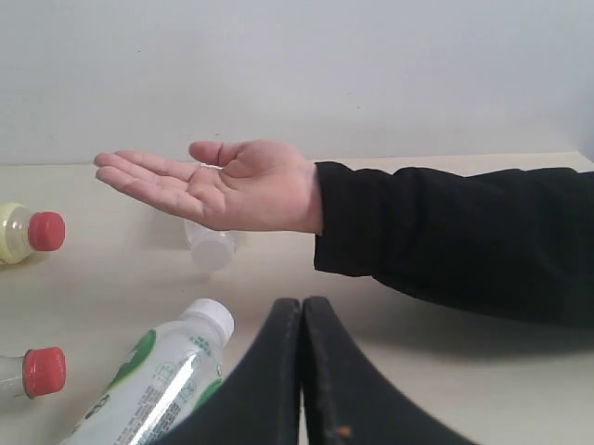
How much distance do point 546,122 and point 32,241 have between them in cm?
69.0

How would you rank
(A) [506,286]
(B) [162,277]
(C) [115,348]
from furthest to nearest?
(B) [162,277] → (C) [115,348] → (A) [506,286]

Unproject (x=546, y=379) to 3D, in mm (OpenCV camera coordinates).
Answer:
(191, 134, 353)

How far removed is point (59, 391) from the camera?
0.348 metres

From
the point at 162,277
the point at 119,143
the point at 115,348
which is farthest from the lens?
the point at 119,143

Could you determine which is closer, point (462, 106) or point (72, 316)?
point (72, 316)

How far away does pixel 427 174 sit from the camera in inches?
13.15

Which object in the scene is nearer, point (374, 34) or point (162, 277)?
point (162, 277)

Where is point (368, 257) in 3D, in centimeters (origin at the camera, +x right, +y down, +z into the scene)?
(5.2, 3.8, 32.8)

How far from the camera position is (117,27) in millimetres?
604

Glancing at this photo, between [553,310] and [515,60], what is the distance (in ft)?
1.419

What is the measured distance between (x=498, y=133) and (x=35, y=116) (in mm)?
680

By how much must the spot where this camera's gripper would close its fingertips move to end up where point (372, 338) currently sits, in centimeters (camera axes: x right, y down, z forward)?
(6.4, 8.1, 27.0)

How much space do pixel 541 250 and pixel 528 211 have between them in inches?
1.08

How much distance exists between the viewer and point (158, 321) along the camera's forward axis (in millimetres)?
411

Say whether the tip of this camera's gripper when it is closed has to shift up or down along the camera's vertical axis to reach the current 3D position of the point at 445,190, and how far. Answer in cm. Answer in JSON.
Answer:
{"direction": "up", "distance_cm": 4.3}

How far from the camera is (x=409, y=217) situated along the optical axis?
319 millimetres

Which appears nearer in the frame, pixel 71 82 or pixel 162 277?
pixel 162 277

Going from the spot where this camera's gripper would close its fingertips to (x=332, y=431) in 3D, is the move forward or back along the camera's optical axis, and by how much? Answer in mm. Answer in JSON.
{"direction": "back", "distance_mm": 57}

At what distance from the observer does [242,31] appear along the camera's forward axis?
60.8 cm

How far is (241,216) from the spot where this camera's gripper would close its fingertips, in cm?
20.6

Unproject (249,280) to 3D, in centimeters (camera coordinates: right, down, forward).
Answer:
(-4.7, 7.6, 45.7)

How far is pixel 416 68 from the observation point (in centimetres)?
63.5

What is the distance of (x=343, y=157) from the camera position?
709 millimetres

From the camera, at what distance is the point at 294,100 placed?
25.92 inches

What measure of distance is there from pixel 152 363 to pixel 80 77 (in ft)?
1.648

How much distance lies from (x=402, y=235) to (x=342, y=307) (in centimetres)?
13.0
